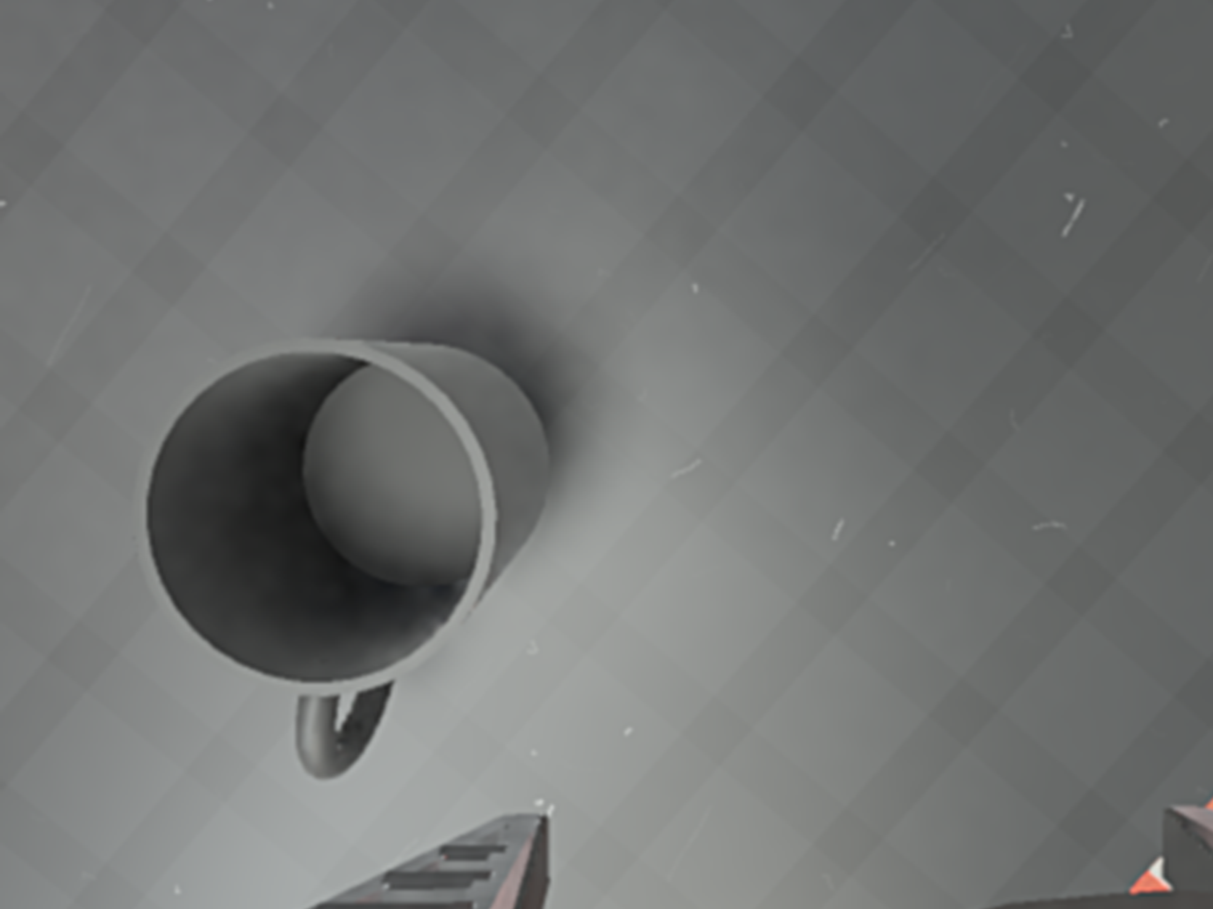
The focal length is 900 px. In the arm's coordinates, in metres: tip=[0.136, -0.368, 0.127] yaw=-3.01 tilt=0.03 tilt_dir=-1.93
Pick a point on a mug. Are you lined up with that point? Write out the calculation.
Mug: pixel (336, 519)
Spot straight below the gripper: (726, 504)
Error right in the picture ≈ -0.129 m
Error up in the picture ≈ -0.002 m
Picture right, in the arm's axes = (cos(yaw), sin(yaw)) = (cos(-3.01), sin(-3.01)) = (-0.991, -0.131)
Picture up, in the arm's axes = (-sin(yaw), cos(yaw)) = (0.131, -0.991)
Move = error right × picture right + error up × picture up = -0.129 × (-0.991, -0.131) + (-0.002) × (0.131, -0.991) = (0.128, 0.019) m
New position = tip + move = (0.136, -0.368) + (0.128, 0.019) = (0.264, -0.349) m
Distance to move = √(0.128² + 0.019²) = 0.129 m
Lined up (within 0.02 m)? 0.129 ≥ 0.02, so no
